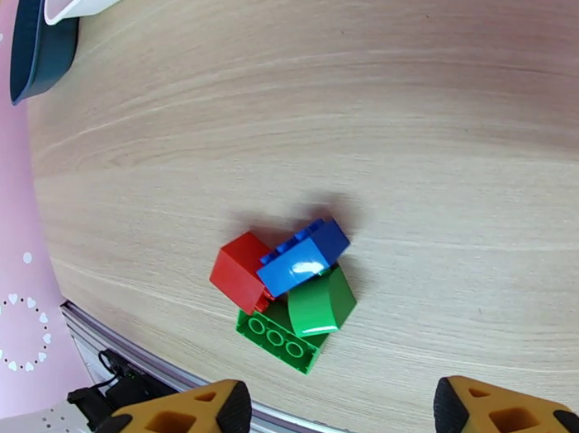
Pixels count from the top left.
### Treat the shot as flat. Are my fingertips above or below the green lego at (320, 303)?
below

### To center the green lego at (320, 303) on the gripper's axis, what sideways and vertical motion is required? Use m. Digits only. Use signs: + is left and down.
+0.012, +0.046

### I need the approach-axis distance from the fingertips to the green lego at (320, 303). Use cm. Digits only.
9.7

